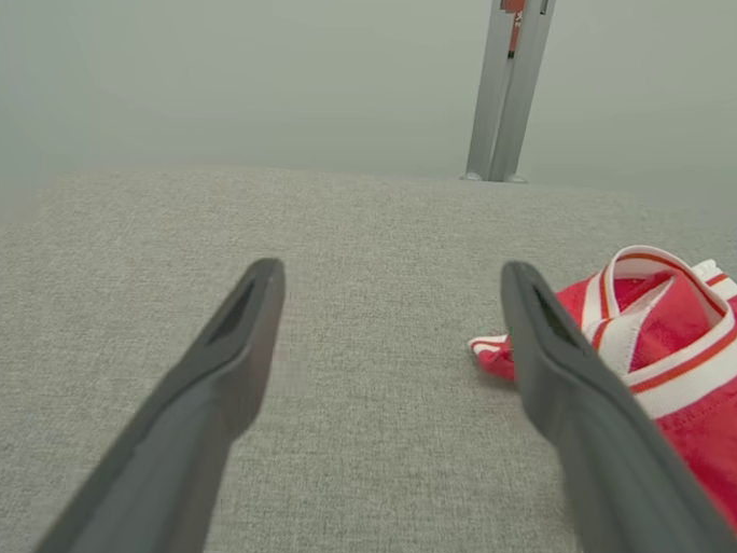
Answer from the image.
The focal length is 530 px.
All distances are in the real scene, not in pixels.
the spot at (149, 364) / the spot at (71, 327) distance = 5.6 centimeters.
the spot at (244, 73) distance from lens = 68.9 centimeters.
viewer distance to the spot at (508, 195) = 42.3 centimeters.
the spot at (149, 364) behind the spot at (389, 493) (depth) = 4.6 centimeters.
